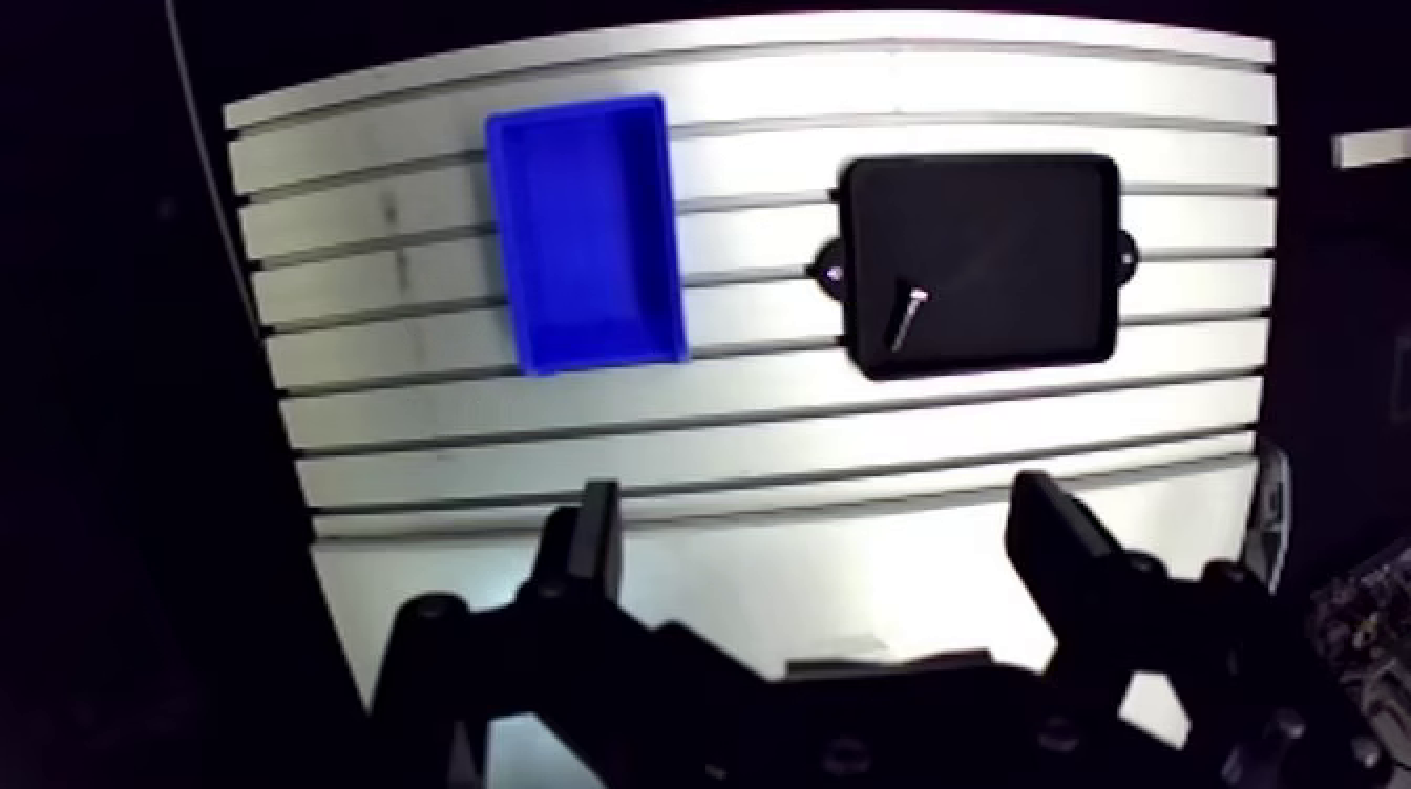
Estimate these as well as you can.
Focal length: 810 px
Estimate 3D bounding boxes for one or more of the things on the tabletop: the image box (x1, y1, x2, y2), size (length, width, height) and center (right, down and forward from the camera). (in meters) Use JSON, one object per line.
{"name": "blue plastic bin", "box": [487, 97, 689, 374], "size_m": [0.166, 0.101, 0.069], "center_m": [-0.069, -0.099, 0.489]}

